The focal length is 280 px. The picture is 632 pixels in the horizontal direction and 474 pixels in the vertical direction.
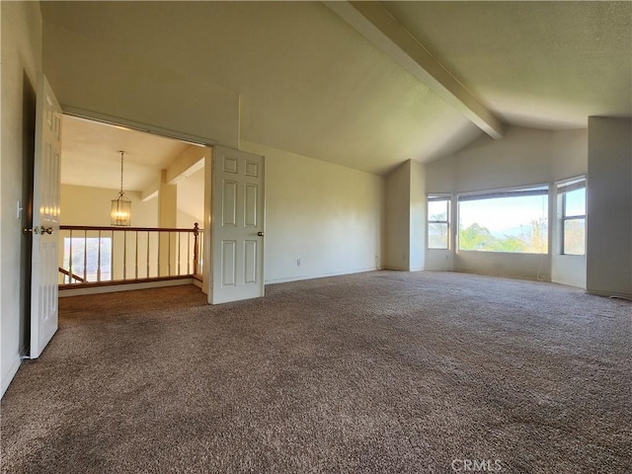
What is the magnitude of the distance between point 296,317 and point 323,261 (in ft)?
9.90

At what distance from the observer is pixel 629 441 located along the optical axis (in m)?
1.18

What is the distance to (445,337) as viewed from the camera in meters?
2.40

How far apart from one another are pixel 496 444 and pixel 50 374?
2.45 metres

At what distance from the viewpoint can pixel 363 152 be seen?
5988 millimetres

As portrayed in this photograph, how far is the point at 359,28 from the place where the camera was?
2.92 meters

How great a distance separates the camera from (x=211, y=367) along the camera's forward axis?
1.82 metres

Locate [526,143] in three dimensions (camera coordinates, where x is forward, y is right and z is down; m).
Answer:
(5.76, 4.38, -1.94)

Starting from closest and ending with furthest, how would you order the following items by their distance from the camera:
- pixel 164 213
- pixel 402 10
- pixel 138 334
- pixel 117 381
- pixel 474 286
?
pixel 117 381 < pixel 138 334 < pixel 402 10 < pixel 474 286 < pixel 164 213

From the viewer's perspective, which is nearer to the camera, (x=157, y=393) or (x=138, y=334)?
(x=157, y=393)

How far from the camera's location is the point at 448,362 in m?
1.91

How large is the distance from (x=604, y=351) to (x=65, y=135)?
697 cm

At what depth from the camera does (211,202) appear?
11.5 ft

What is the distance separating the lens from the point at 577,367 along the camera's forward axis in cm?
186

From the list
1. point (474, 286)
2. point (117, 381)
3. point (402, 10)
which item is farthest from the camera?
point (474, 286)

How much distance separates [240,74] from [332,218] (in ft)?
11.0

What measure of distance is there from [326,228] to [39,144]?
15.1ft

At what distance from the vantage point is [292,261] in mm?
5414

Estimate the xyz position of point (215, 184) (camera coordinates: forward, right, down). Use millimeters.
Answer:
(3475, -1256, -662)

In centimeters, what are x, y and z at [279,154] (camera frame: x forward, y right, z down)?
(520, -68, -155)

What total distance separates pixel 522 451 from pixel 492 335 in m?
1.52

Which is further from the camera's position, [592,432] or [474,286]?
[474,286]

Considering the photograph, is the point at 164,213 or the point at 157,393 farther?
the point at 164,213
